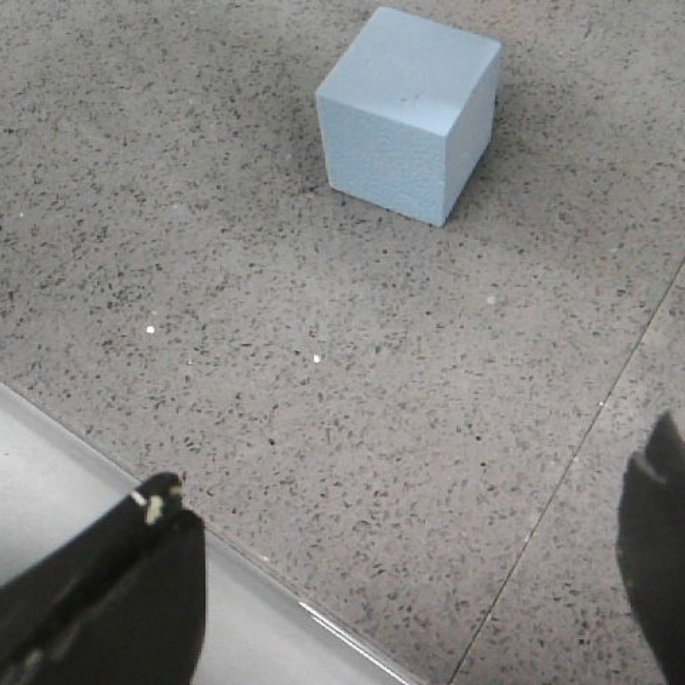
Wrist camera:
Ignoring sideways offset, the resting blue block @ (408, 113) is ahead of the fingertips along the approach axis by 8 inches.
